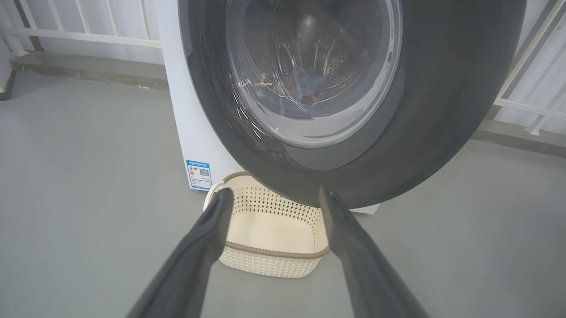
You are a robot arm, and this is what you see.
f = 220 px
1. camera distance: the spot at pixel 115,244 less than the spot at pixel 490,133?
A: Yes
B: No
A
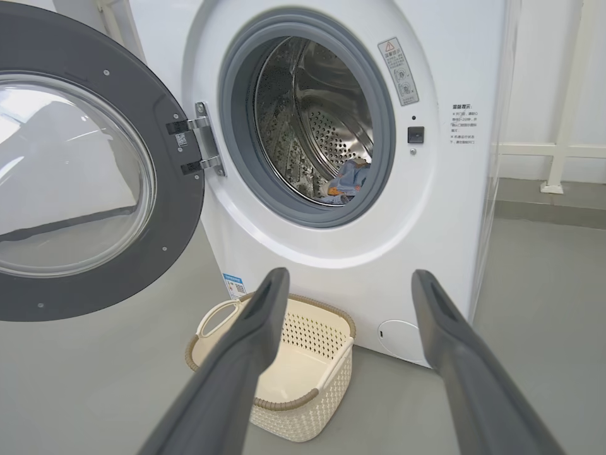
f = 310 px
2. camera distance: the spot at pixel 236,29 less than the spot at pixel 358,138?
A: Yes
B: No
A
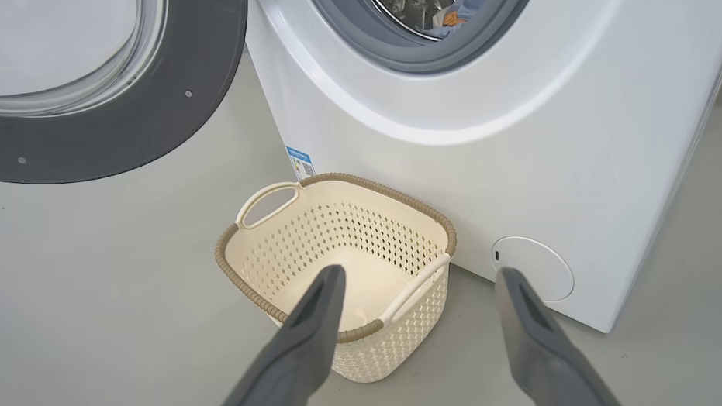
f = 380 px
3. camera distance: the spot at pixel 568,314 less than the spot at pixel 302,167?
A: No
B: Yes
B
